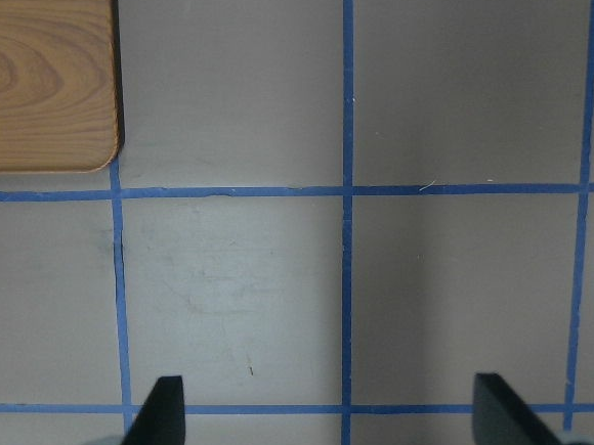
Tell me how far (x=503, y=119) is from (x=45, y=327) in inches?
20.80

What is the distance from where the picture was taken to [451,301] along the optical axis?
50.4cm

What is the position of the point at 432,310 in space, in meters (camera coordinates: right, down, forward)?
(0.143, 0.093, 0.505)

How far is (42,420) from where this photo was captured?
52.5 cm

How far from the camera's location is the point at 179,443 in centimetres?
14.2

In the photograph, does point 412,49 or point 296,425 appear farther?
point 296,425

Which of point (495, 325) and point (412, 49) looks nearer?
point (412, 49)

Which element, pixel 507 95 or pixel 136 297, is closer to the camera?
pixel 507 95

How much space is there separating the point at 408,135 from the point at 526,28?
15.5 centimetres

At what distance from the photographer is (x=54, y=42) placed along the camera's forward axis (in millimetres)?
467

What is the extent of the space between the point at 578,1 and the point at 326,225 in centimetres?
33.1

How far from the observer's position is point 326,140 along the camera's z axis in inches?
18.97

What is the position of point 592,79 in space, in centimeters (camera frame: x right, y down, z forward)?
(29.4, -14.3, 47.2)

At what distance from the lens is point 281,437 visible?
0.526 meters

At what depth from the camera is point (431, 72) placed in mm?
472

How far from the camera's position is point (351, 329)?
0.509 meters

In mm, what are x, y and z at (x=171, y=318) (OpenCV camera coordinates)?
(-135, 103, 509)

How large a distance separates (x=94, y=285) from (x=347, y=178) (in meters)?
0.292

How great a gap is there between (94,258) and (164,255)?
74mm

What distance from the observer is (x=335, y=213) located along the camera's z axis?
1.614 feet

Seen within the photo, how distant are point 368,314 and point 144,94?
325 mm
